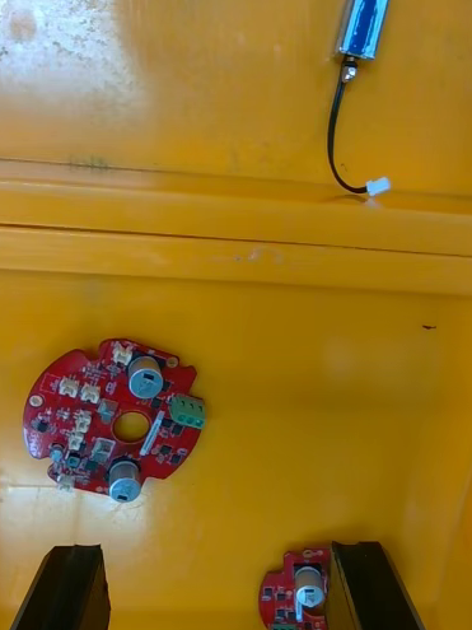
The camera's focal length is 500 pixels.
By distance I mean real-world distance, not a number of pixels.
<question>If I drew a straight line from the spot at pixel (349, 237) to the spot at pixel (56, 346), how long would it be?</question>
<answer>Estimated: 15.5 cm.</answer>
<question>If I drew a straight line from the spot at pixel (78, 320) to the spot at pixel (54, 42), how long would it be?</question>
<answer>Estimated: 12.5 cm.</answer>
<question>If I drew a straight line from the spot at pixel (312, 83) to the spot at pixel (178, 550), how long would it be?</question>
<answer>Estimated: 26.7 cm.</answer>
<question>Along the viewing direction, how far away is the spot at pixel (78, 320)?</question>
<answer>Its depth is about 24.8 cm.</answer>
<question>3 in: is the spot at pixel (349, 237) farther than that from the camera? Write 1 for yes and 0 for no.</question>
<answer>1</answer>
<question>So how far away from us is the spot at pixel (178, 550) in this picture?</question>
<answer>29.9 cm.</answer>
